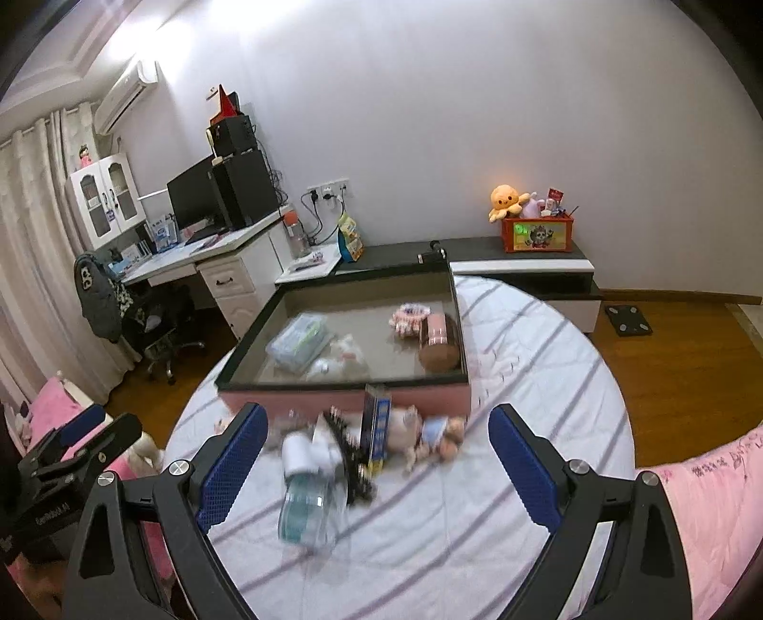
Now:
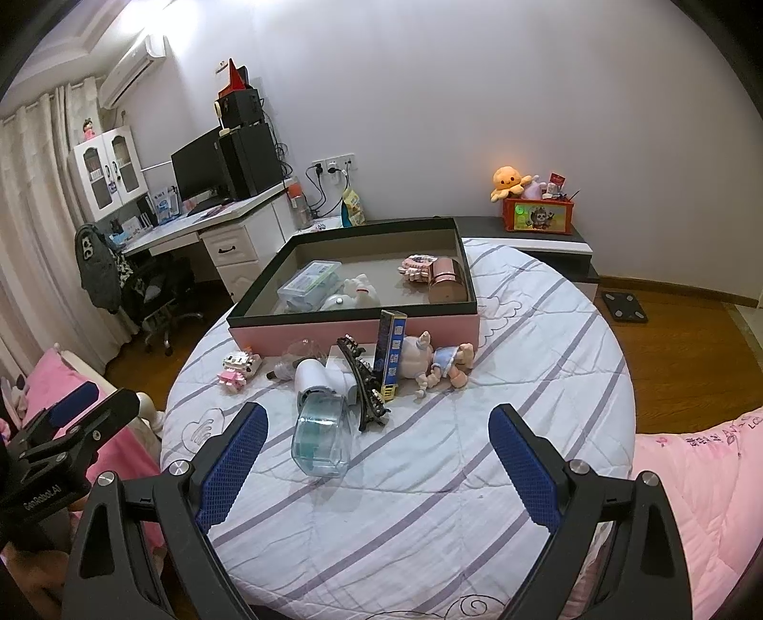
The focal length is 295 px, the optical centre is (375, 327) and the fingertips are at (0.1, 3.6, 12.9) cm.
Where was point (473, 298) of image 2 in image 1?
[464, 366]
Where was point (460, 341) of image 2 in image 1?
[450, 412]
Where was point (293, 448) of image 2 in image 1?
[280, 525]
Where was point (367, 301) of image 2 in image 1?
[354, 366]
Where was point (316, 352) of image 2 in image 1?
[303, 422]
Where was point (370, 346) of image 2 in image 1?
[357, 417]
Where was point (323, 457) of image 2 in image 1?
[310, 536]
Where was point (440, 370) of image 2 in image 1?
[429, 444]
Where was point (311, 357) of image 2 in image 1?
[297, 430]
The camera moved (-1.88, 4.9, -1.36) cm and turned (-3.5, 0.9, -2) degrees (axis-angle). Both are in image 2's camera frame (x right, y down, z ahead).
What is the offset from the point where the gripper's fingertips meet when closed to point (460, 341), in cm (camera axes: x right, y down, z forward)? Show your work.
In image 1: (450, 412)
Lens distortion: small
With the camera's turn undone = (450, 412) rotated by (3.5, -0.9, 2) degrees = (441, 395)
Parallax in y = 395 - 341 = 54 px
Pixels from centre = 395 - 327 = 68 px
Depth = (focal length · move down - pixels from centre · move ahead) / parallax = (295 · 4.9 - 68 · (-1.36)) / 54 = (1445.5 - (-92.48)) / 54 = 1537.98 / 54 = 28.5 cm
Right of the camera ≈ 8.4 cm
Down from the camera ≈ 1.4 cm
From the fingertips = (right, down, depth) - fingertips = (8.4, 1.4, 28.5) - (0.1, 3.6, 12.9) = (8.3, -2.2, 15.6) cm
Between the fingers? no
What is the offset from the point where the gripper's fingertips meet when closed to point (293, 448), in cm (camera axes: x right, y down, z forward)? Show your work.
In image 1: (280, 525)
Lens distortion: too large to triangulate
Estimated depth ≈ 18.8 cm
Right of the camera ≈ -5.8 cm
Down from the camera ≈ 8.4 cm
From the fingertips = (right, down, depth) - fingertips = (-5.8, 8.4, 18.8) - (0.1, 3.6, 12.9) = (-5.9, 4.8, 5.9) cm
Between the fingers? no
